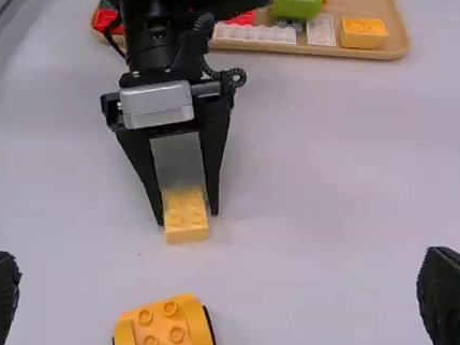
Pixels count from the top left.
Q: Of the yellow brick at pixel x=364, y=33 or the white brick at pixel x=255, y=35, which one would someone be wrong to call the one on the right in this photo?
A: The white brick
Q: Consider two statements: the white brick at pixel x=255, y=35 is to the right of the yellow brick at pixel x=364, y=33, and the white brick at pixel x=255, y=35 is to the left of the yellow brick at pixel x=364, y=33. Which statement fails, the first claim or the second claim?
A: The first claim
